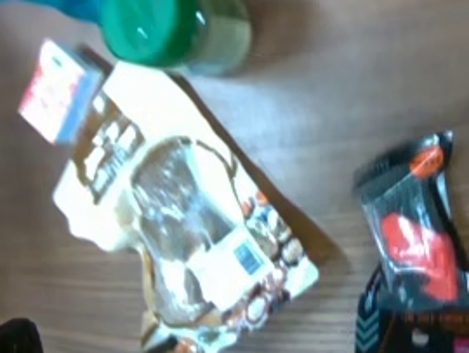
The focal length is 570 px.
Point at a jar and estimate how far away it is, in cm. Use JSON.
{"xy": [174, 21], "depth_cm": 33.2}
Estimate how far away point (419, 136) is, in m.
0.35
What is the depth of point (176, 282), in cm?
40.3
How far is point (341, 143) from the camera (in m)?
0.38
